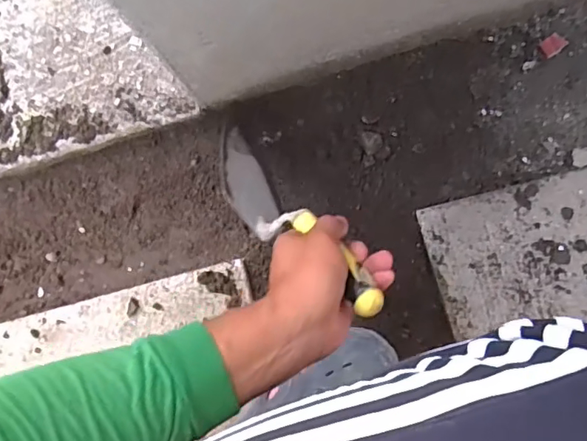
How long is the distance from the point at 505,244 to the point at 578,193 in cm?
9.9

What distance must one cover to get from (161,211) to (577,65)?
53.8 cm

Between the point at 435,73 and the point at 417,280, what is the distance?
249mm

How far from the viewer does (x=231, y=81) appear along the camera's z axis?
0.593 meters

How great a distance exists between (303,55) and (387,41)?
0.098 meters

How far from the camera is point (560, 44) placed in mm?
623

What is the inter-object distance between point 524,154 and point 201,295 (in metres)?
0.419

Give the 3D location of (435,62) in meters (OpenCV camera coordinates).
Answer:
(0.171, -0.189, 0.629)

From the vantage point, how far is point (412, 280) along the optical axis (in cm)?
62.0

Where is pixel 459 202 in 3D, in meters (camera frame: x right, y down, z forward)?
(0.194, -0.021, 0.613)

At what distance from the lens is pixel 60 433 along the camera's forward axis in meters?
0.304

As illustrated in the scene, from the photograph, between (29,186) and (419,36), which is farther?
(29,186)

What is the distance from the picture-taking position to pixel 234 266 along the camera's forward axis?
627mm

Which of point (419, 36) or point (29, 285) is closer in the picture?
point (419, 36)

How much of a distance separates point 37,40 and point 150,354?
0.508 metres

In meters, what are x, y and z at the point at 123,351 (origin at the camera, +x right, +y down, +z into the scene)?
(-0.116, 0.089, 0.357)

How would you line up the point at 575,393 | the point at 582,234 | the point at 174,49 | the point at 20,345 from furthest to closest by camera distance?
the point at 20,345
the point at 582,234
the point at 174,49
the point at 575,393

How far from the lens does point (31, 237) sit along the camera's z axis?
0.694 metres

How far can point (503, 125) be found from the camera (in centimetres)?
62.7

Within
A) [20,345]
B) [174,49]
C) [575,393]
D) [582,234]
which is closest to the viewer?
[575,393]

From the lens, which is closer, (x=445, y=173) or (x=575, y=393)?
(x=575, y=393)

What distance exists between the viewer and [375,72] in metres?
0.632

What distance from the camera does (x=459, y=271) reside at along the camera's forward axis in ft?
1.980
